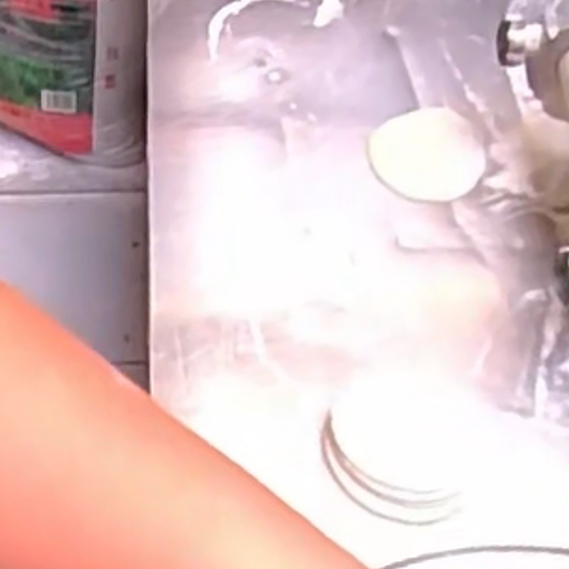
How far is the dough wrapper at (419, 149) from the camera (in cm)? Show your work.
Endpoints: (367, 155), (487, 155)
Actual size ≈ 7.8 cm
Size in the image = 487 - 367 = 120 px
Focal length ≈ 1090 px
Distance = focal length * actual size / size in the image = 1090 * 7.8 / 120 = 70.8 cm
